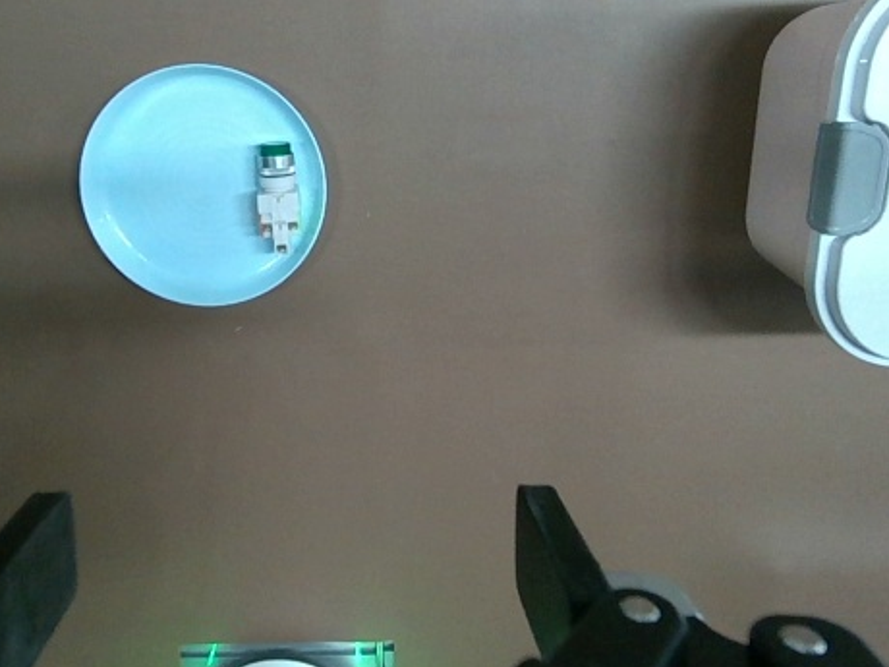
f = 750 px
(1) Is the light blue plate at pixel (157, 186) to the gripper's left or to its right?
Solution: Left for the light blue plate at pixel (157, 186).
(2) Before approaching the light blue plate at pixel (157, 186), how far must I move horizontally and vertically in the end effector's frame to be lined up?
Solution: Move the gripper 0.135 m left and 0.054 m up.
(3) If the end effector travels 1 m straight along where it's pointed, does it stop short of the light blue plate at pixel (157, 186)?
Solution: No
